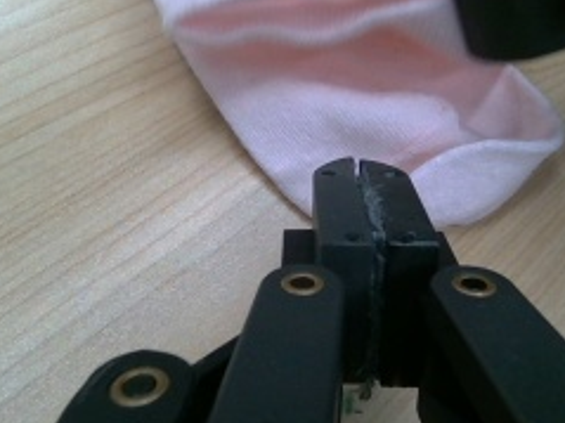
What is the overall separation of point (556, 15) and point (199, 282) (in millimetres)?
82

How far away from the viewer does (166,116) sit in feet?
0.391

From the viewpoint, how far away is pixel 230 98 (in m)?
0.120

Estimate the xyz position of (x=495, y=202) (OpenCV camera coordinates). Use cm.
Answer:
(5.0, -0.2, 11.9)

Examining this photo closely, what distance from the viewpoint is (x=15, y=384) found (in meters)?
0.091

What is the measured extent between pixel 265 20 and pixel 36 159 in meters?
0.059

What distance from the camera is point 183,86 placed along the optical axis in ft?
0.405

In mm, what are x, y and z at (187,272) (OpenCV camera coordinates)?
(-19, 12, 104)

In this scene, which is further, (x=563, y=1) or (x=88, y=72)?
(x=88, y=72)

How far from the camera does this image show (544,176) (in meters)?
0.129

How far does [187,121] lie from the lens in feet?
0.391

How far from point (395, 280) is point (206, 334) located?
4.2 centimetres

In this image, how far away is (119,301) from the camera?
0.100m

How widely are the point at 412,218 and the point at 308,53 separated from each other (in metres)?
0.060

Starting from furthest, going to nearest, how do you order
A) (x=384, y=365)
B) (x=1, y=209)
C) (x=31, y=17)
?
(x=31, y=17), (x=1, y=209), (x=384, y=365)

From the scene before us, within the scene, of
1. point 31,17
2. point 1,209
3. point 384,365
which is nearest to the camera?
point 384,365

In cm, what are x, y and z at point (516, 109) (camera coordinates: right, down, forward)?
(6.1, -2.6, 13.0)

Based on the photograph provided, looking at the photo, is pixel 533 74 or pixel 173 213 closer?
pixel 173 213

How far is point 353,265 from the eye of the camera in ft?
0.243

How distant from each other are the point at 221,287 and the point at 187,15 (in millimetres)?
58

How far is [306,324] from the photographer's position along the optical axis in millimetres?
62

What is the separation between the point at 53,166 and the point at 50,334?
3.5 centimetres

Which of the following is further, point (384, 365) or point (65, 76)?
point (65, 76)
